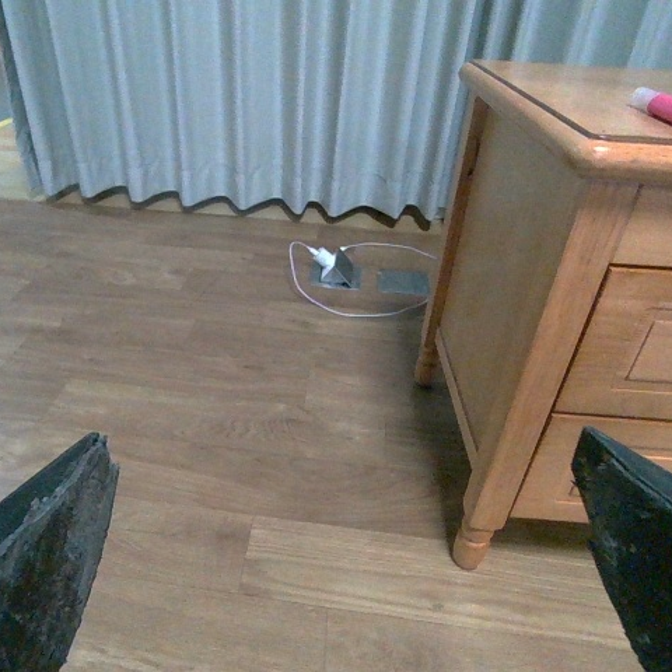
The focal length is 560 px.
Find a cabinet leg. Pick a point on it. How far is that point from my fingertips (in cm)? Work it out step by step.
Where the fingertips would meet: at (338, 445), depth ≈ 10.2 cm
Cabinet leg: at (471, 545), depth ≈ 64.9 cm
Ahead = object depth - fingertip depth = 64.9 - 10.2 = 54.7 cm
Right of the fingertips ≈ 21.1 cm
Down from the fingertips ≈ 21.7 cm
Straight-line distance = √(ahead² + right² + down²) = √(54.7² + 21.1² + 21.7²) = 62.5 cm
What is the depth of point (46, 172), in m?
1.566
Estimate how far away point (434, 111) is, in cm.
141.6
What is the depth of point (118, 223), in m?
1.512
